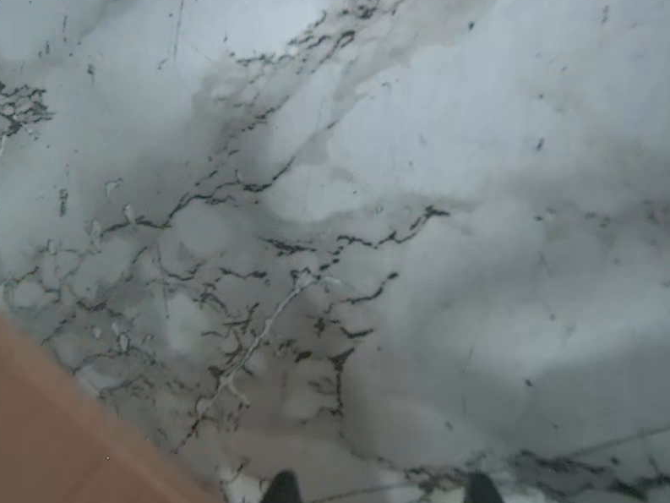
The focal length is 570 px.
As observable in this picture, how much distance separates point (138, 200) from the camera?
0.581 ft

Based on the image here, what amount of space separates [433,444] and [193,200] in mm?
88

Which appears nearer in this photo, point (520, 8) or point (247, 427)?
point (520, 8)

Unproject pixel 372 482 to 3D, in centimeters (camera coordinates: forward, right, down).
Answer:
(13.1, 0.9, 4.7)

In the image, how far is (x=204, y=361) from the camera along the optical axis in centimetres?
16.4

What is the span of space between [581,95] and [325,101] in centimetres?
5.8

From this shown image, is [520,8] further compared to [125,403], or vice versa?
[125,403]

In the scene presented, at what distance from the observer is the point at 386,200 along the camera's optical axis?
0.12 metres

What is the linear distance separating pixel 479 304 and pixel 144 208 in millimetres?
109

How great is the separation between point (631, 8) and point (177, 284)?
0.434 feet

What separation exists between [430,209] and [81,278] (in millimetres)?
133

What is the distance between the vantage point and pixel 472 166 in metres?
0.11

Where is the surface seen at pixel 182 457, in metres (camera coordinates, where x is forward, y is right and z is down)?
(0.171, -0.042, 0.053)

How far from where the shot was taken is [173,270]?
0.555ft

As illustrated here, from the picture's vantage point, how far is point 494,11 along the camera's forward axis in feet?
0.34

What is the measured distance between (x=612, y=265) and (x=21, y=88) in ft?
0.70

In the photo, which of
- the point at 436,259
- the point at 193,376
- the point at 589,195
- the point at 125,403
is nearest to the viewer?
the point at 589,195

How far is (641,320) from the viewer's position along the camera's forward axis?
94mm

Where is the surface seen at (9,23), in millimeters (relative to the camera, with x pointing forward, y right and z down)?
(221, -122, -82)

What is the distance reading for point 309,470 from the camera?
142mm

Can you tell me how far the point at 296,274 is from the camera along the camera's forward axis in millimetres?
141

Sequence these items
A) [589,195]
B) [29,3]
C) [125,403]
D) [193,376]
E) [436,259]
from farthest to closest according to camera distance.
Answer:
[29,3]
[125,403]
[193,376]
[436,259]
[589,195]

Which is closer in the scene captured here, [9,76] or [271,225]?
[271,225]
